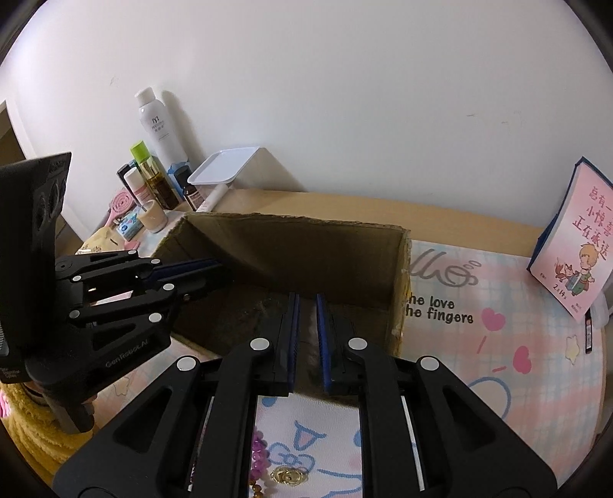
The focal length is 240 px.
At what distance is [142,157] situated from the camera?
0.35 metres

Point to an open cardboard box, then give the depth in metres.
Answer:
(291, 245), 0.167 metres

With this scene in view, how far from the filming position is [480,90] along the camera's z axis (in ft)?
0.55

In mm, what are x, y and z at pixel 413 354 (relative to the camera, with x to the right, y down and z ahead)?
(98, 102, 180)

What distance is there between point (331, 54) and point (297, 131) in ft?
0.40

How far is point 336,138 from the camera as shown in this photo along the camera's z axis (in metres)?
0.29

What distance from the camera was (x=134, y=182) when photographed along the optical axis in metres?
0.36

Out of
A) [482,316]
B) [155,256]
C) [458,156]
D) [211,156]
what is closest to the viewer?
[155,256]

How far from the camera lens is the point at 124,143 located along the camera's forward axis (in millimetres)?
408

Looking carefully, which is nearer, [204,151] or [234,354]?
[234,354]

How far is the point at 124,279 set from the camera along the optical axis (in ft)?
0.40

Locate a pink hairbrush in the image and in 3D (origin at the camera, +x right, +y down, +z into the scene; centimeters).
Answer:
(121, 205), at (-46.8, -9.3, 45.9)

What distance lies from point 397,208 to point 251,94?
262 millimetres

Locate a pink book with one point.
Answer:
(575, 238)

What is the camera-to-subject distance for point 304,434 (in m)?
0.15

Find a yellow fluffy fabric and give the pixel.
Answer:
(35, 441)

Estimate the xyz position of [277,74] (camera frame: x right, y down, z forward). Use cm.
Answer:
(-3.5, -21.5, 24.6)

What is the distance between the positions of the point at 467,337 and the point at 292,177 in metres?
0.33

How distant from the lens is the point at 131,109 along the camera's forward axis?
1.100 ft

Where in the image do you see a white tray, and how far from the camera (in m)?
(222, 167), 0.325 m

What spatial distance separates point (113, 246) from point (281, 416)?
371 millimetres

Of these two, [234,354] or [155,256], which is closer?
[234,354]
